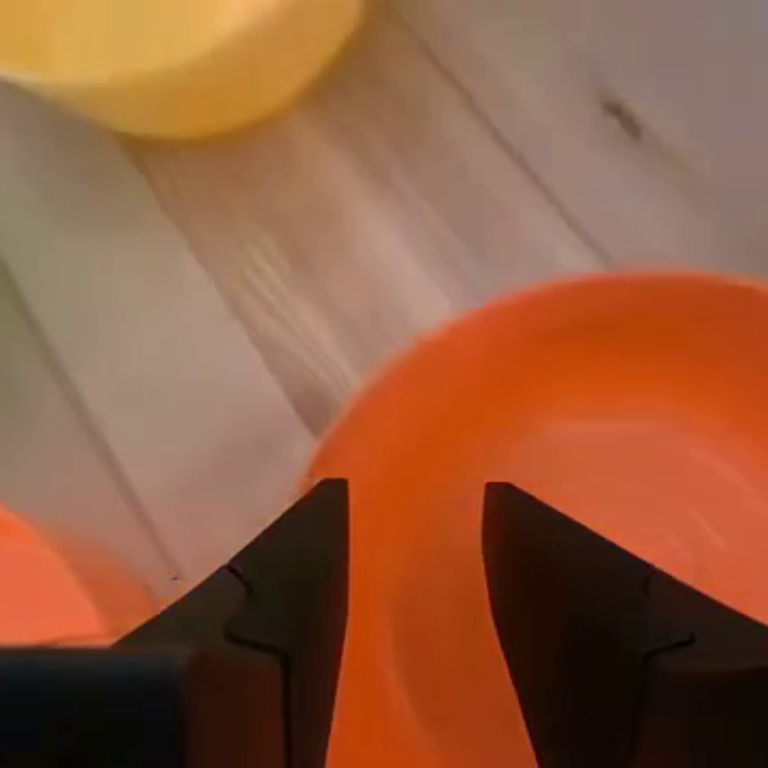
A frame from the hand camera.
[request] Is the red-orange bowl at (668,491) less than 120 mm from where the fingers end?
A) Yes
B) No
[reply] A
